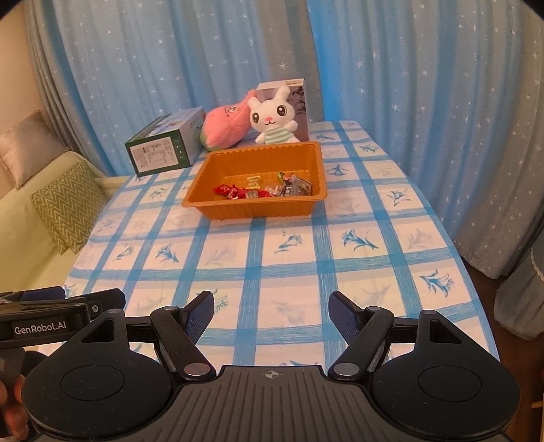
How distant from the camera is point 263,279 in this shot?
1.307ft

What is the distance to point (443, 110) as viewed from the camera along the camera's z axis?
0.682 metres

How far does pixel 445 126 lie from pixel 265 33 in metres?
0.725

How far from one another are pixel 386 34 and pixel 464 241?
1.074 metres

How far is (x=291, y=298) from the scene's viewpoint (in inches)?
14.39

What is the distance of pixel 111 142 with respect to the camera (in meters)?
1.225

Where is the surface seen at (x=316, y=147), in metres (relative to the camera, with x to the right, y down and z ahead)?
(0.102, -0.199, 0.547)

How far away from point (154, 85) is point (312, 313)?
3.655ft

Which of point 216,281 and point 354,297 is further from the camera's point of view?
point 216,281

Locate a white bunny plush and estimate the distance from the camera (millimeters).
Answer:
(272,119), 614 millimeters

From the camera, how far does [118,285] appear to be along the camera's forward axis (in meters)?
0.427

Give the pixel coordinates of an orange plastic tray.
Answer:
(201,201)

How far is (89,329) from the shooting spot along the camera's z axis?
66 millimetres

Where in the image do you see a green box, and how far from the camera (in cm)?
(163, 147), 68.4 cm

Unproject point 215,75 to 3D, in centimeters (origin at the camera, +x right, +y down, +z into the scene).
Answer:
(-22.1, -63.1, 84.4)

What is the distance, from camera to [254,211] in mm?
490

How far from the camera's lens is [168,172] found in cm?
73.3

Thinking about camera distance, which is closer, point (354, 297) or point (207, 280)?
point (354, 297)

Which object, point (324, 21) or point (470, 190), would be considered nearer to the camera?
point (324, 21)

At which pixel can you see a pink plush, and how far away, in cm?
[224, 127], 70.4 cm

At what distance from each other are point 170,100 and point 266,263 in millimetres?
927
